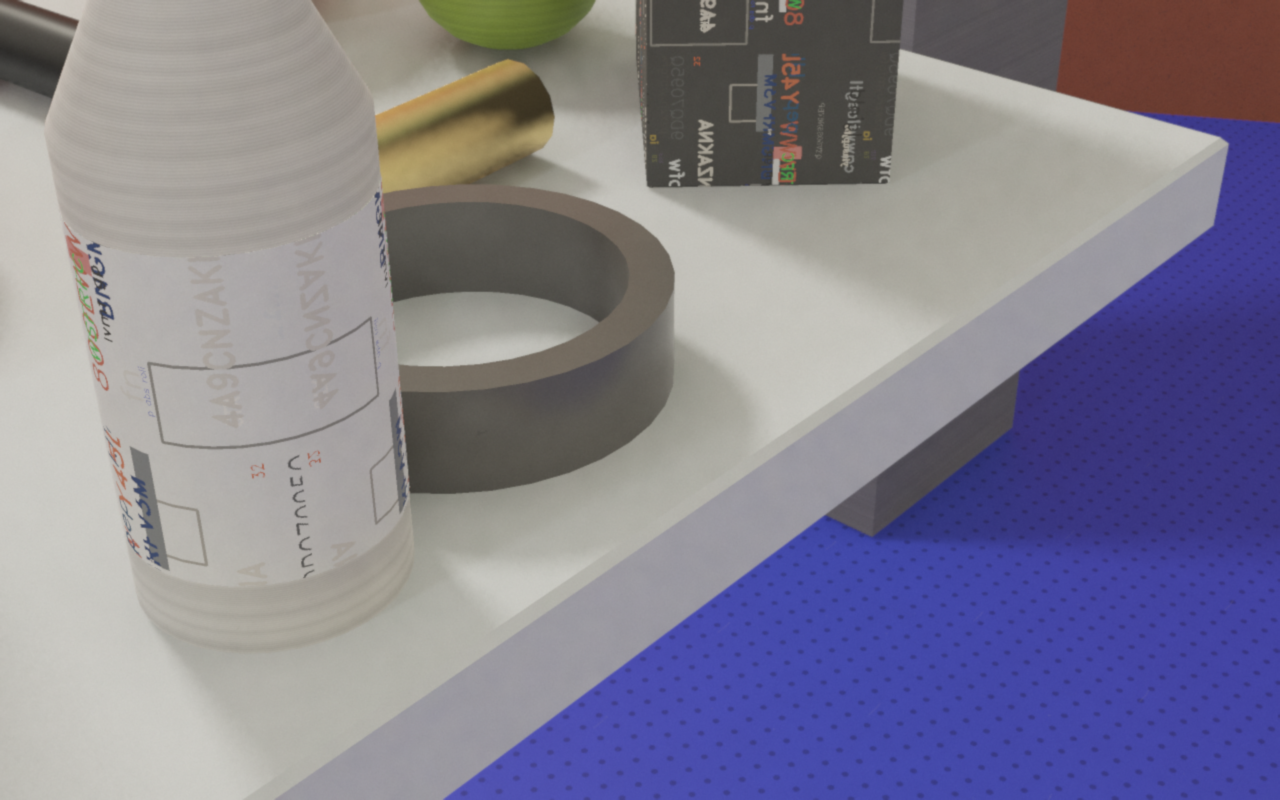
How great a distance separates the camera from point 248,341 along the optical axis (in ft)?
0.894

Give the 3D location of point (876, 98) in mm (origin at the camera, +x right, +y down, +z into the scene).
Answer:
(63, -80, 457)

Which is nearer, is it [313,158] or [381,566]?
[313,158]

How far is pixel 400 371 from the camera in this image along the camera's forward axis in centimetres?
34.1

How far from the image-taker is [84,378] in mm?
385

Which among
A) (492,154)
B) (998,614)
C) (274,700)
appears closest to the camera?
(274,700)

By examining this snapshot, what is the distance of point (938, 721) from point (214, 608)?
4.439 feet

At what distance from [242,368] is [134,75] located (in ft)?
0.159

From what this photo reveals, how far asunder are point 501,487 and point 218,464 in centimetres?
7.7

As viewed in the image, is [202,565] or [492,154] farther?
[492,154]

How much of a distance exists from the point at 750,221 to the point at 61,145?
221mm

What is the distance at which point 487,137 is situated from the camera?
0.459m

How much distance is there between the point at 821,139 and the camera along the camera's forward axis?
0.463 meters

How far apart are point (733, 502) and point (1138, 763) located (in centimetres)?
128.9

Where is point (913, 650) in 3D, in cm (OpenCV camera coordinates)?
(26.4, 24.2, 166.7)

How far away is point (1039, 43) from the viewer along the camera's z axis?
171.6cm

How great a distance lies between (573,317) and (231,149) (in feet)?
0.519

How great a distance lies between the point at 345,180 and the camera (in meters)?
0.272

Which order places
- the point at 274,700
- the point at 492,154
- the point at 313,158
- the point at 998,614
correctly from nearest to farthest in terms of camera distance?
the point at 313,158
the point at 274,700
the point at 492,154
the point at 998,614

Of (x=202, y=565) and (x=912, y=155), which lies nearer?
(x=202, y=565)

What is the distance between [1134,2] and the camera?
8.917 ft

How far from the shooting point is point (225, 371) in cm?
27.4

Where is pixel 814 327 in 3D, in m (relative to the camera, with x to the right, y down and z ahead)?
(0.041, -0.017, 0.404)
